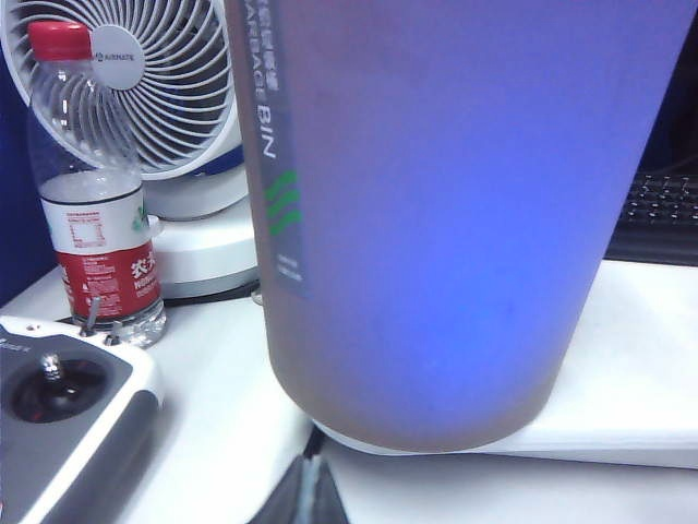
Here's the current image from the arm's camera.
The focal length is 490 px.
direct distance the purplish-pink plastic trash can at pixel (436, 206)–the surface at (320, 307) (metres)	0.07
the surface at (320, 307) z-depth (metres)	0.20
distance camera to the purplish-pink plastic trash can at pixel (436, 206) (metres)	0.17
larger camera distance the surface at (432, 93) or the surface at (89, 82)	surface at (89, 82)
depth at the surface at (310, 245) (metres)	0.19
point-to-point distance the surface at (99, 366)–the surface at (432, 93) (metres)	0.25
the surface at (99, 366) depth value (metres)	0.29
